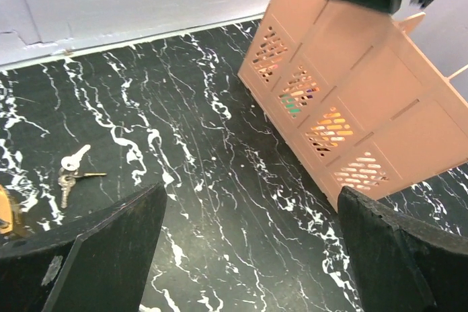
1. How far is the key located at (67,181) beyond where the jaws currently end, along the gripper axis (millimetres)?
Around 134 mm.
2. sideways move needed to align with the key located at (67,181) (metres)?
0.245 m to the left.
